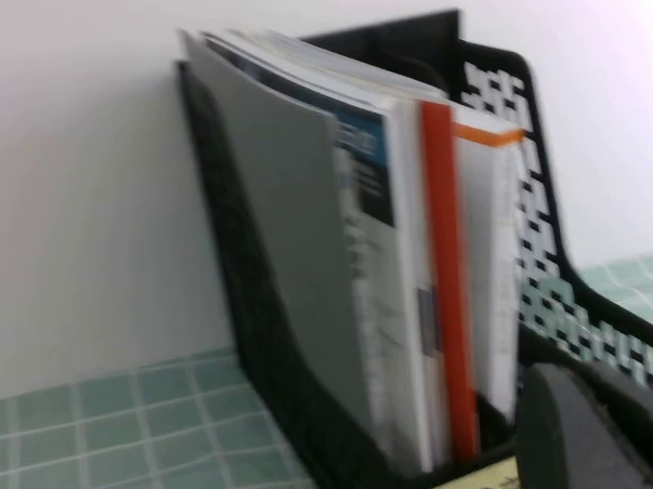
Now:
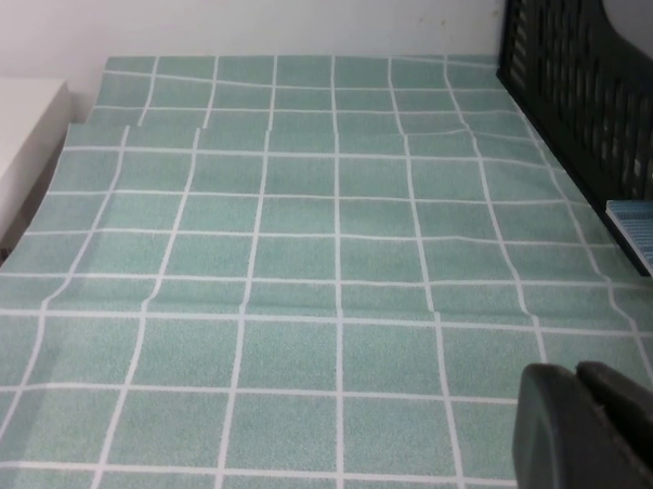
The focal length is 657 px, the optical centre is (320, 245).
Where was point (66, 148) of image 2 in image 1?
out of view
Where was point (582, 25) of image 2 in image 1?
[290, 359]
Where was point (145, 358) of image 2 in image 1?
out of view
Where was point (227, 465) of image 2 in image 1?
out of view
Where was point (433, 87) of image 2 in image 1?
[181, 395]
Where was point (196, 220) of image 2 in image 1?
out of view
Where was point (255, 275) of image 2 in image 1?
out of view
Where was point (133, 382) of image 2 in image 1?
out of view
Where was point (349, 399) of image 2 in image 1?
out of view
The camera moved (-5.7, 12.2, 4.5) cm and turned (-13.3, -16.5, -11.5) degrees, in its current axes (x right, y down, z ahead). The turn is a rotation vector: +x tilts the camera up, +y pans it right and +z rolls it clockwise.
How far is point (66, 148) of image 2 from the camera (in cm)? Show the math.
In image 1: out of view, so can't triangulate
Depth: about 47.8 cm
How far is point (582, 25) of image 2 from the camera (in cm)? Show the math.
In image 1: (290, 359)
Lens distortion: small
Corrected for the turn = (290, 359) rotated by (13.3, 16.5, 11.5) degrees = (474, 217)
Disparity in y = 217 - 25 = 192 px
Pixels from centre = 217 - 245 = -28 px
Depth = (focal length * move down - pixels from centre * move ahead) / disparity = (657 * 12.2 - (-28) * 4.5) / 192 = (8015.4 - (-126)) / 192 = 8141.4 / 192 = 42.4 cm
